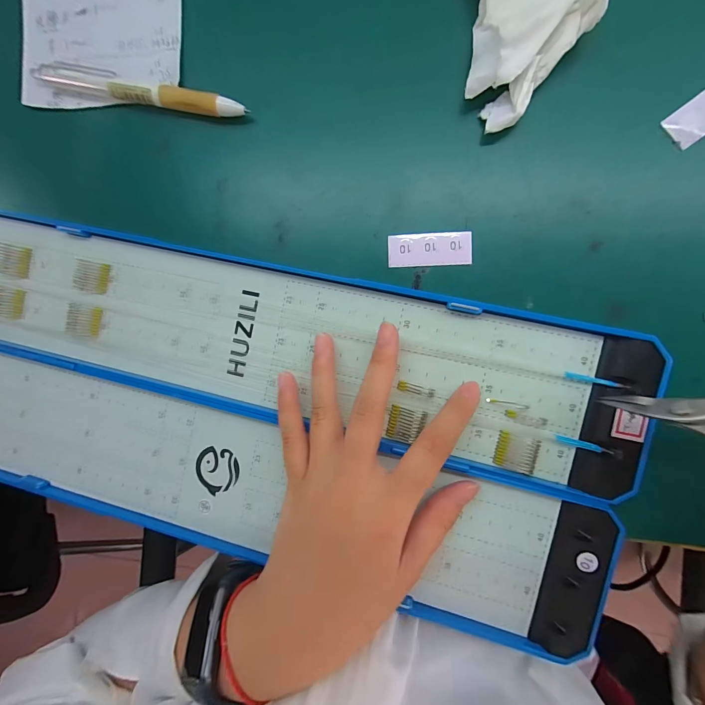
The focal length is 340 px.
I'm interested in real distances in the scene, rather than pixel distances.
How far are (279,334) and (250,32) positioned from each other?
192 millimetres

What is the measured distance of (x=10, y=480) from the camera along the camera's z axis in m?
0.23

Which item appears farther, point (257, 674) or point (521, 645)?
point (521, 645)

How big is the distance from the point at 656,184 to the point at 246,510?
29.2cm

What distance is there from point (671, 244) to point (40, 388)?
0.39 meters

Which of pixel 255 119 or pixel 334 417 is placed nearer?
pixel 334 417

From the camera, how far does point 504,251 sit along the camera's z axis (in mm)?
190

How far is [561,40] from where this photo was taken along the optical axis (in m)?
0.17

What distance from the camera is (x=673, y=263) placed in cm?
18.3

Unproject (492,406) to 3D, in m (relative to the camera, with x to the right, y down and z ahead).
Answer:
(0.077, 0.030, 0.189)

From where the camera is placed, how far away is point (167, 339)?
0.22 meters

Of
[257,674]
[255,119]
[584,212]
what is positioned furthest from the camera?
[255,119]

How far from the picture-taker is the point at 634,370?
0.572 feet

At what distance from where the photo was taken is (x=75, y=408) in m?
0.23

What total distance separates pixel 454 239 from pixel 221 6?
207 mm

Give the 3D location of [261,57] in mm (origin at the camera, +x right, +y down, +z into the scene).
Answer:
(-57, -185, 215)

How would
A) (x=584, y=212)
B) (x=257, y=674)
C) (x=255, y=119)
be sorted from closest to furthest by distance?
(x=257, y=674)
(x=584, y=212)
(x=255, y=119)

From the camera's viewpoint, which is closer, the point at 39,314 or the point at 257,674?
the point at 257,674

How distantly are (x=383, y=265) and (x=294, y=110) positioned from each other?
0.11 meters

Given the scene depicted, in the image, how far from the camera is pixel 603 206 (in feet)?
0.60

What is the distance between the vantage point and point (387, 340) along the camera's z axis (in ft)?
0.59

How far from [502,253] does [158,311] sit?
0.21 meters

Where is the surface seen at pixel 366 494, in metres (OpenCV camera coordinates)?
(0.006, 0.067, 0.161)
